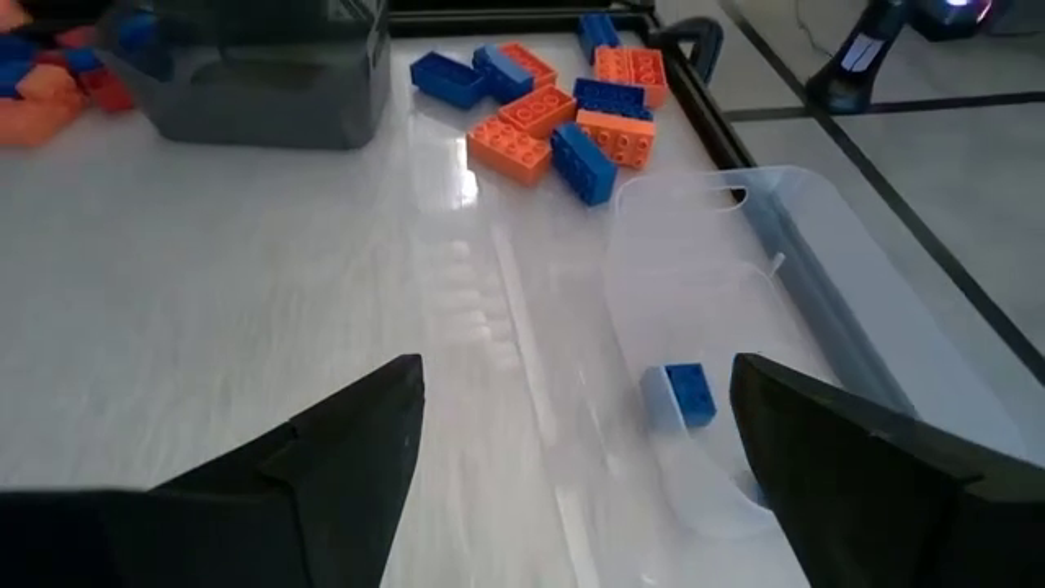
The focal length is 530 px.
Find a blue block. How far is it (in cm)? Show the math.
Location: (444, 79)
Opposite edges: (412, 65), (484, 96)
Span in pixels = √((484 - 412)² + (96 - 65)²) = 78 px
Physical span ≈ 7.2 cm
Depth = focal length × physical span / span in pixels = 530 × 7.2 / 78 = 48.9 cm
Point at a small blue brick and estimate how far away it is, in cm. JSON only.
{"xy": [510, 80], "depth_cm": 45.7}
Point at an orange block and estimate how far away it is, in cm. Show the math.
Location: (516, 154)
Opposite edges: (471, 130), (547, 168)
Span in pixels = √((547 - 471)² + (168 - 130)²) = 85 px
Physical span ≈ 6.8 cm
Depth = focal length × physical span / span in pixels = 530 × 6.8 / 85 = 42.4 cm
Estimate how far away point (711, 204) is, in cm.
42.6
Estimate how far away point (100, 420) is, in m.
0.29
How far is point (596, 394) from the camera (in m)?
0.32
